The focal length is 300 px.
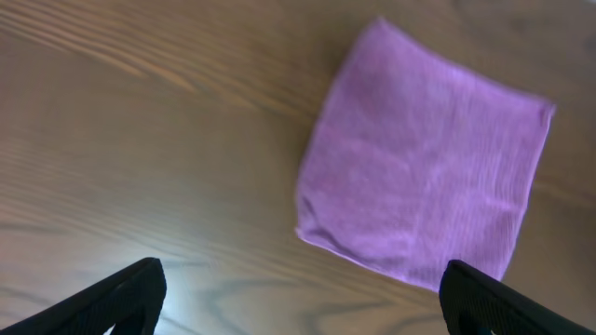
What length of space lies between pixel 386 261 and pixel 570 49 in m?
0.436

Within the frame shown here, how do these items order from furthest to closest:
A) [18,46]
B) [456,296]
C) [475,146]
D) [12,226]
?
1. [475,146]
2. [18,46]
3. [12,226]
4. [456,296]

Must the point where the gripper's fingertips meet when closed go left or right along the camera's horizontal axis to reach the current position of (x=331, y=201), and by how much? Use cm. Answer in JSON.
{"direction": "right", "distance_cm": 3.7}

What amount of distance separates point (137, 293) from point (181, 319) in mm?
278

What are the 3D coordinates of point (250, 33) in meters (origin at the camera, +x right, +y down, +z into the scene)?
(-0.061, -0.164, 0.368)

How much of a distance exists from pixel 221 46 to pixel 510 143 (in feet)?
1.328

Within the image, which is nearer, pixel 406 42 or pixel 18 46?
pixel 18 46

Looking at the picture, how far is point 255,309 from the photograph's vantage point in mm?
330

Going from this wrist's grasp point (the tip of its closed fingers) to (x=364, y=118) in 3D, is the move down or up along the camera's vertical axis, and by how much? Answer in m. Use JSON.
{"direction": "up", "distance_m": 0.096}

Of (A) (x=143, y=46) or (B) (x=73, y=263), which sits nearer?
(B) (x=73, y=263)

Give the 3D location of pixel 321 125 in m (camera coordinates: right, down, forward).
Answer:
(0.026, -0.053, 0.369)

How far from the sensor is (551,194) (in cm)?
41.8

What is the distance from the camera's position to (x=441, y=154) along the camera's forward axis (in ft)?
1.290

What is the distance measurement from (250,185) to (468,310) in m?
0.285

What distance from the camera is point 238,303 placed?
1.075 ft

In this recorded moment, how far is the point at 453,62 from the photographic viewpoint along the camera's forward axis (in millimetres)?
416

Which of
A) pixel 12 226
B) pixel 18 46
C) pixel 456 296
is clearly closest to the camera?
pixel 456 296

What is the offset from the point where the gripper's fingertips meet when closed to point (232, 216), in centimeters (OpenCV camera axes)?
(-7.5, 2.0, 24.2)

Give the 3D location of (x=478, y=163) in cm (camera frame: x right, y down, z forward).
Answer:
(23.8, -0.7, 40.2)

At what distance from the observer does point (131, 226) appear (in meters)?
0.318

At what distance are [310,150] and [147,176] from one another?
184 mm

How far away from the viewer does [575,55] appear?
45.8 centimetres

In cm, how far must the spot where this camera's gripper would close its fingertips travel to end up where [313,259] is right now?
26.3

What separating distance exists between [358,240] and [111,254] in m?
0.270

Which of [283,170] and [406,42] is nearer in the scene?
[283,170]

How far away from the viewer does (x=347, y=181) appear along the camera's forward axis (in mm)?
367

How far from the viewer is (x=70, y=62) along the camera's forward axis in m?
0.327
